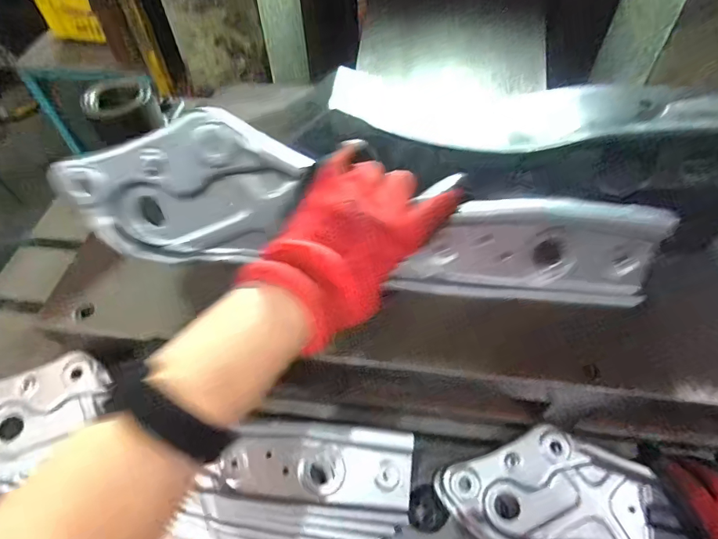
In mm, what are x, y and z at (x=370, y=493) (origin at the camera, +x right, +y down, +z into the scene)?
(11, 204, 416)

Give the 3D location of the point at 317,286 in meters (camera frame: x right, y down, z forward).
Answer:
(-0.024, 0.010, 0.263)

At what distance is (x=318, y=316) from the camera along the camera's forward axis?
26.3 centimetres

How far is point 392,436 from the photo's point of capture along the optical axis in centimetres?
42.7

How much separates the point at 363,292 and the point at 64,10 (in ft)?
4.50

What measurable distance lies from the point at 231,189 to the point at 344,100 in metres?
0.94

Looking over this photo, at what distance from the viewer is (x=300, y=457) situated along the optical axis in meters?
0.42

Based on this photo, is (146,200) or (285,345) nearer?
(285,345)

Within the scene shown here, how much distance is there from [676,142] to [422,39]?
864 millimetres

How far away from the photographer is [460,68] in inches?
44.19

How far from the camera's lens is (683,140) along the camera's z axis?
395 mm

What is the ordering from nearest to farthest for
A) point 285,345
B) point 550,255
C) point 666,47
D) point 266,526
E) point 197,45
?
1. point 285,345
2. point 550,255
3. point 266,526
4. point 666,47
5. point 197,45

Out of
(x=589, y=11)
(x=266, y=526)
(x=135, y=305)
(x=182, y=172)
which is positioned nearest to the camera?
(x=182, y=172)

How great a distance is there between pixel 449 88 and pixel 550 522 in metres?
0.98

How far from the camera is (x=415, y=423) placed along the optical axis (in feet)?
1.72

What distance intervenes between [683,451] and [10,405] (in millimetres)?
684

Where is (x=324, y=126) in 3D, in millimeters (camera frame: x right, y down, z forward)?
(-33, -136, 434)

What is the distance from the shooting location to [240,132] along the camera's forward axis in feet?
1.01

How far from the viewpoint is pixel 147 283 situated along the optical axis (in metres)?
0.48

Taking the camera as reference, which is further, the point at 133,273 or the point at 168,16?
the point at 168,16

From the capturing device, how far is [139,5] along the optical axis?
1.00 meters

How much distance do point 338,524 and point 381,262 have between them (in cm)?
27.3

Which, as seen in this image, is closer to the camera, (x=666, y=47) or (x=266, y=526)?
(x=266, y=526)
